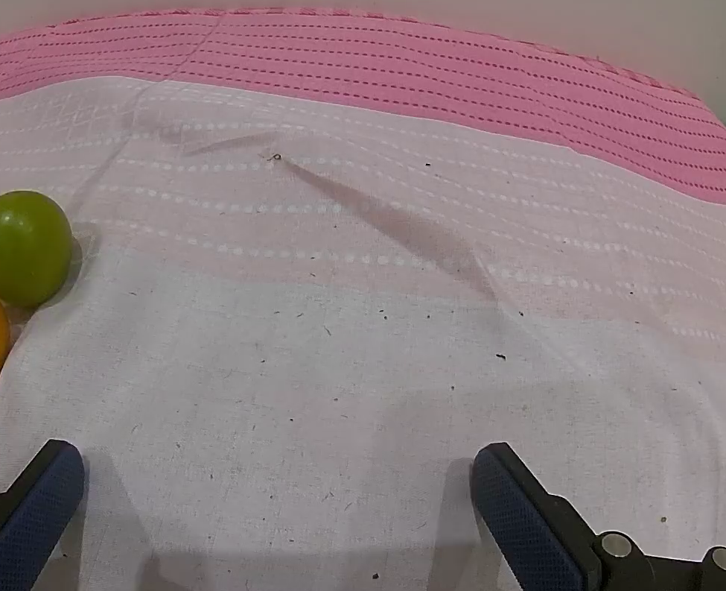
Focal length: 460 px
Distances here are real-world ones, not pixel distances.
| dist the spot at pixel (307, 391) to the spot at pixel (276, 239) | 2.2 inches |
| less depth (the spot at pixel (182, 506) vs the spot at pixel (276, 239)) | the spot at pixel (182, 506) |
| farther from lens, the spot at pixel (65, 467) or the spot at pixel (537, 382) | the spot at pixel (537, 382) |
| range to the spot at pixel (307, 391) | 4.8 inches |
